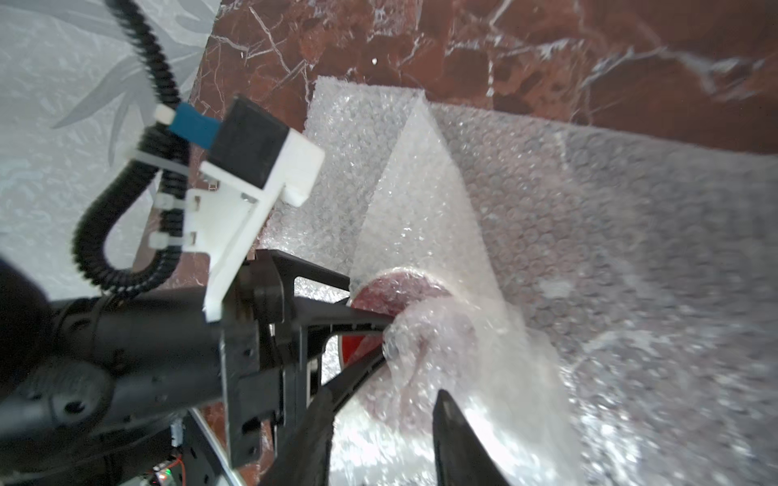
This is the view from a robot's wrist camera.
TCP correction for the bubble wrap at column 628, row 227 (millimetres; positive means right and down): 155, -21
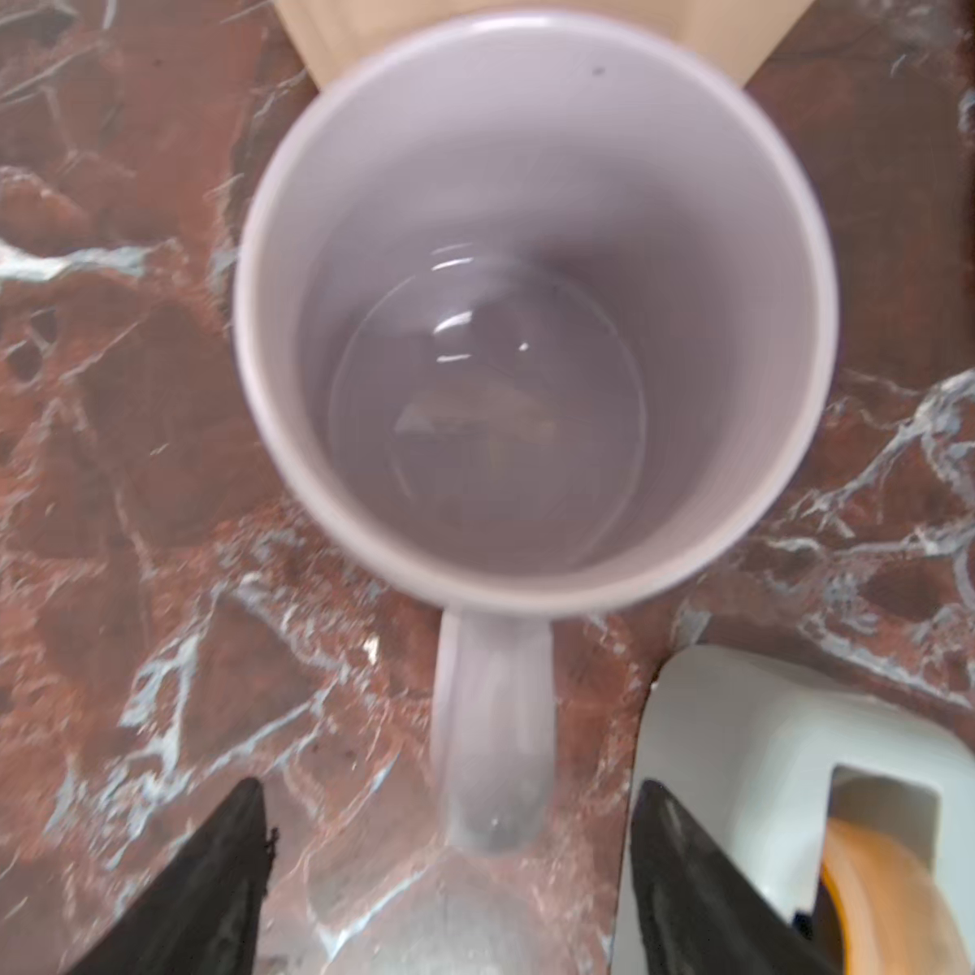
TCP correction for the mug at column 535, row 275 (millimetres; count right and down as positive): 27, -68
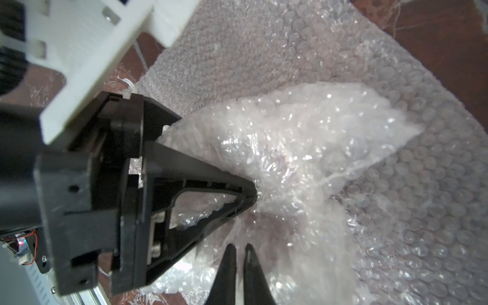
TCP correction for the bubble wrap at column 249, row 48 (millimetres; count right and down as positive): 11, -101
